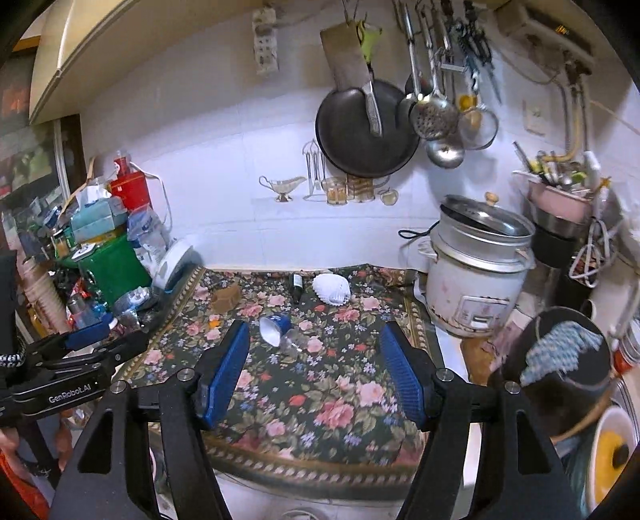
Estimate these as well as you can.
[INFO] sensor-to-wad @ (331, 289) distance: 61.6 centimeters
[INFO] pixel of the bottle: (296, 285)
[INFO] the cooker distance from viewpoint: 38.3 centimeters
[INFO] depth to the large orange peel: No large orange peel visible
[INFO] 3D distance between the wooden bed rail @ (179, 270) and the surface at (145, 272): No wooden bed rail in view
